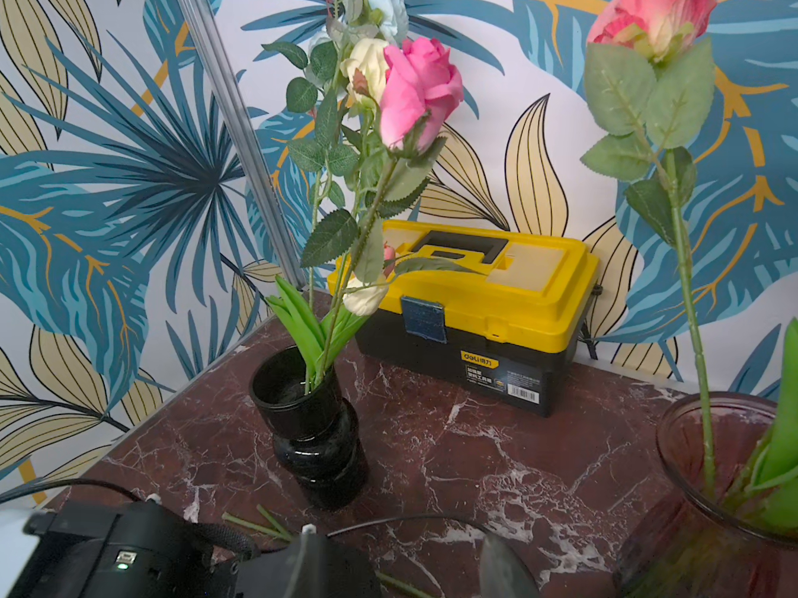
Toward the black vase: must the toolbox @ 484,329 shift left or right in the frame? Left.
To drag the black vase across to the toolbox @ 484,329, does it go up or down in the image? Up.
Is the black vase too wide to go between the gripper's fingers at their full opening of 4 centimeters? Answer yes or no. Yes.
